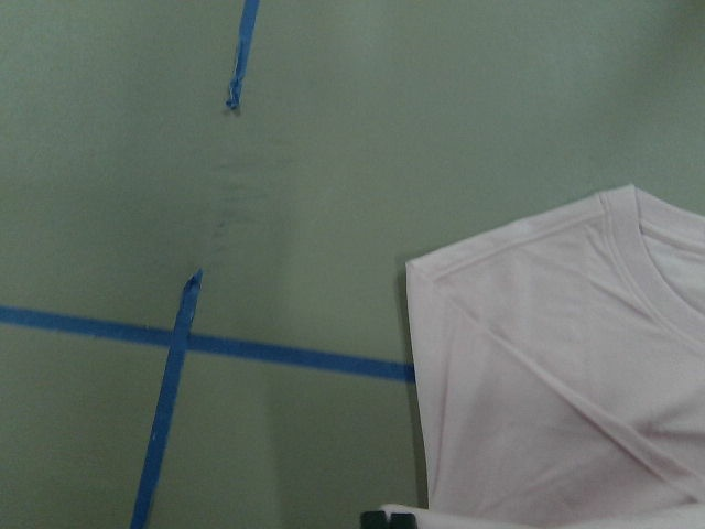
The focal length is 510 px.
How far is the surface at x=61, y=23 from me, looking through this camera?
(A) 34.7 cm
(B) 16.6 cm
(C) 3.8 cm
(D) 7.9 cm
Answer: (A) 34.7 cm
How distant is the surface at x=584, y=413 from the surface at x=409, y=49?
(A) 25.5 cm
(B) 38.4 cm
Answer: (A) 25.5 cm
Give me the depth of the surface at x=327, y=159.
(A) 32.7 cm
(B) 22.6 cm
Answer: (A) 32.7 cm
What distance is the surface at x=651, y=316 from the camera at?
(A) 49.7 cm
(B) 18.8 cm
(C) 30.5 cm
(D) 80.9 cm
Answer: (C) 30.5 cm
Could you check if the surface at x=409, y=49 is closer to the camera than 50 cm?
(A) No
(B) Yes
Answer: (B) Yes
